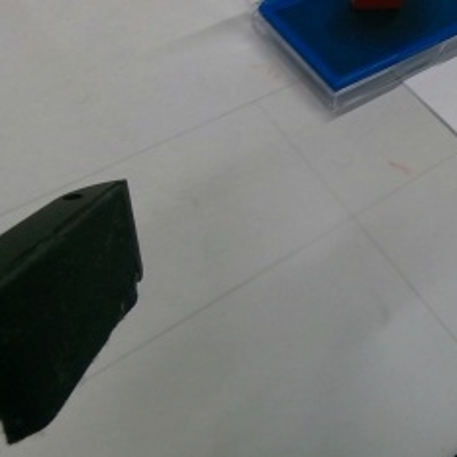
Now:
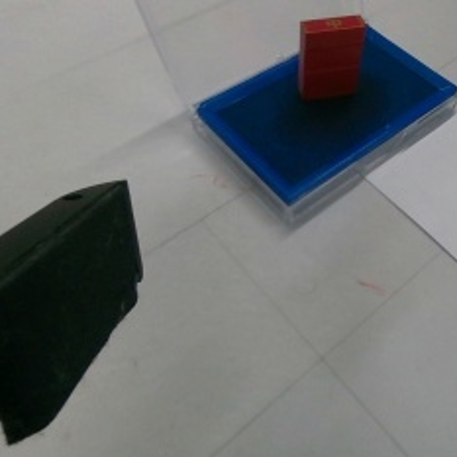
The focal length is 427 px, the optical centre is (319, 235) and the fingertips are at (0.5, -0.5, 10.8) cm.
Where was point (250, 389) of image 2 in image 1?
[289, 232]
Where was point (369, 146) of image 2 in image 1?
[410, 51]
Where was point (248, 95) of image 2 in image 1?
out of view
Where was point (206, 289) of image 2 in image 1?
[257, 154]
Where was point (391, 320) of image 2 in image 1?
[415, 195]
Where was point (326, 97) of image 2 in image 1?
[374, 8]
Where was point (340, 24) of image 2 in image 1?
out of view
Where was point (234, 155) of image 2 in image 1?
[289, 48]
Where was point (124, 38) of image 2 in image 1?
out of view
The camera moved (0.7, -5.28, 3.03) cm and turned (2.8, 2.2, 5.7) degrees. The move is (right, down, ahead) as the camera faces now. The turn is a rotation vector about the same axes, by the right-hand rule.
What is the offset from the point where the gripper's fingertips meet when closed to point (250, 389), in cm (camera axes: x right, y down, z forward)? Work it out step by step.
In image 1: (289, 232)
Lens distortion: small
Corrected for the turn = (289, 232) rotated by (-2.8, -2.2, -5.7) degrees = (273, 257)
Disparity in y = 257 - 389 = -132 px
Pixels from centre = 257 - 235 = 22 px
Depth = (focal length * move down - pixels from centre * move ahead) / disparity = (427 * (-5.28) - 22 * 3.03) / (-132) = (-2254.56 - 66.66) / (-132) = -2321.22 / (-132) = 17.6 cm
Right of the camera = (x - centre x) * depth / focal length = (250 - 319) * 17.6 / 427 = -2.8 cm
Down from the camera = (y - centre y) * depth / focal length = (389 - 235) * 17.6 / 427 = 6.3 cm
Offset = (right, down, depth) - fingertips = (-2.8, 6.3, 17.6) - (0.5, -0.5, 10.8) = (-3.3, 6.8, 6.8) cm
If I closed now, would that point be between the fingertips? no
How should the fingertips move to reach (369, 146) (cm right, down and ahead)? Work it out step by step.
In image 1: (410, 51)
Lens distortion: small
Corrected for the turn = (410, 51) rotated by (-2.8, -2.2, -5.7) degrees = (374, 69)
Disparity in y = 69 - 146 = -77 px
Pixels from centre = 69 - 235 = -166 px
Depth = (focal length * move down - pixels from centre * move ahead) / disparity = (427 * (-5.28) - (-166) * 3.03) / (-77) = (-2254.56 - (-502.98)) / (-77) = -1751.58 / (-77) = 22.7 cm
Right of the camera = (x - centre x) * depth / focal length = (369 - 319) * 22.7 / 427 = 2.7 cm
Down from the camera = (y - centre y) * depth / focal length = (146 - 235) * 22.7 / 427 = -4.7 cm
Offset = (right, down, depth) - fingertips = (2.7, -4.7, 22.7) - (0.5, -0.5, 10.8) = (2.2, -4.2, 11.9) cm
If I closed now, would that point be between the fingertips? no
